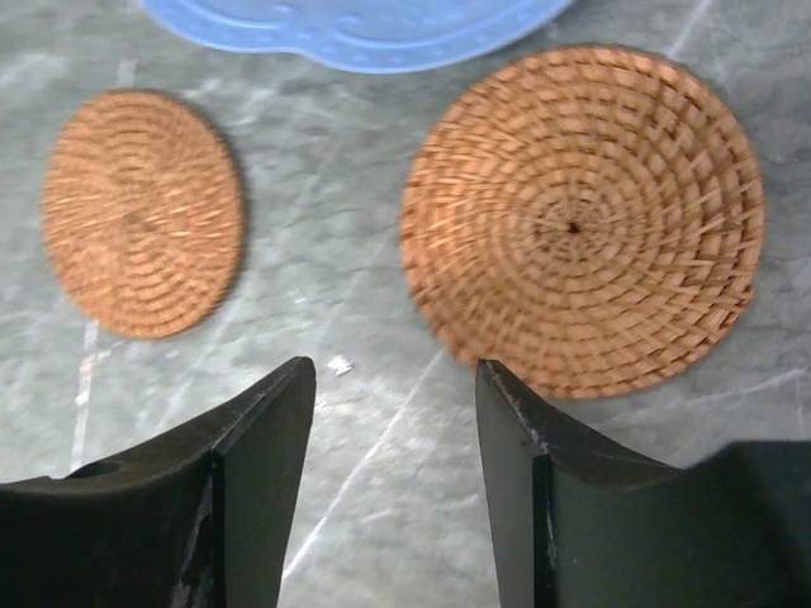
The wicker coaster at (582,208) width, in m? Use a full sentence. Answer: The real width of the wicker coaster at (582,208) is roughly 0.107m.
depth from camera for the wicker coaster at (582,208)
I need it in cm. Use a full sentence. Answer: The range from the camera to the wicker coaster at (582,208) is 16.6cm.
